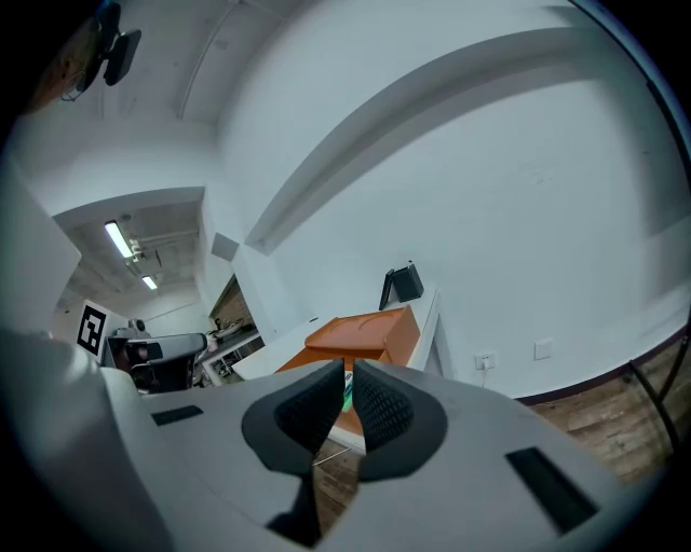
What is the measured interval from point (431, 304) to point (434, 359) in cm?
48.9

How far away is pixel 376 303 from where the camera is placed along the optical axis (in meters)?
0.953

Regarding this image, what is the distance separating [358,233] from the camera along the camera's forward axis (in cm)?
90.8

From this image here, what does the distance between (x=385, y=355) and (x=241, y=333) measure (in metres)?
2.643

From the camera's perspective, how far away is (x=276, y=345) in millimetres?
872

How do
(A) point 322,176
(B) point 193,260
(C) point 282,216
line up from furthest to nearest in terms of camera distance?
(B) point 193,260
(C) point 282,216
(A) point 322,176

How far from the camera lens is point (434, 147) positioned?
0.567m

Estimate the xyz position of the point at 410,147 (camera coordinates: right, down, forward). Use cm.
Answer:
(31.1, -61.4, 62.5)

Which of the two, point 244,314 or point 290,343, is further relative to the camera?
point 244,314

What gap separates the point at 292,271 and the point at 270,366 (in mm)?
882

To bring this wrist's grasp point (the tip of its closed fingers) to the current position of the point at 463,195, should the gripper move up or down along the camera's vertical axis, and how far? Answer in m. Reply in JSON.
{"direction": "up", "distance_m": 0.397}

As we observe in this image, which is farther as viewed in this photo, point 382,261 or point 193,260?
point 193,260

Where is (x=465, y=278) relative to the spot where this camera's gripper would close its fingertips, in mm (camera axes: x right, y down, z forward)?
(560, -42, 543)

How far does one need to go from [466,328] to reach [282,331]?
4.751ft

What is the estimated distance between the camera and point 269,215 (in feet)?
3.809

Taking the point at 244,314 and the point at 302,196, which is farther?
the point at 244,314

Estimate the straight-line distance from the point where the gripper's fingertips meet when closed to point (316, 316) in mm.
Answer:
1248

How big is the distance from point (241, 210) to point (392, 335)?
163.3 centimetres

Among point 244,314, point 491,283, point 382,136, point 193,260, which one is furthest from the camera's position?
point 193,260

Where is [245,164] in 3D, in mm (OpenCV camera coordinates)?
(-859, -968, 1118)

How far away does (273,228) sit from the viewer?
4.535 feet

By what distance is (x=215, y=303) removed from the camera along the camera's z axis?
3524 millimetres

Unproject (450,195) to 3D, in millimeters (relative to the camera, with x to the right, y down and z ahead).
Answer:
(460, -352, 597)

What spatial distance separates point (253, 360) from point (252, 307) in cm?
101.8

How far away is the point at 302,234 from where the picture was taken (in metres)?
1.181

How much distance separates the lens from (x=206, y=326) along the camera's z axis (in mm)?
5183

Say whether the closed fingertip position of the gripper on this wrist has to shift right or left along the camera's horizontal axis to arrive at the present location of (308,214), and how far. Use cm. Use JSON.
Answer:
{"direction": "left", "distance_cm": 25.4}
